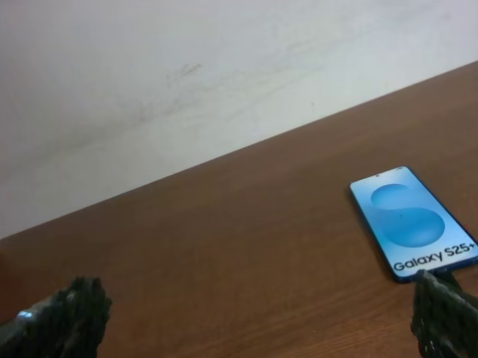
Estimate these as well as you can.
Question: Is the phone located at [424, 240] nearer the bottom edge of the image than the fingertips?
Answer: No.

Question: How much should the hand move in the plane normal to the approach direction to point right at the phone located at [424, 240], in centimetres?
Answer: Right: 15.0 centimetres, down: 10.8 centimetres.

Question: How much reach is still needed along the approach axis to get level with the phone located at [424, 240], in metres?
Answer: ~0.171 metres.

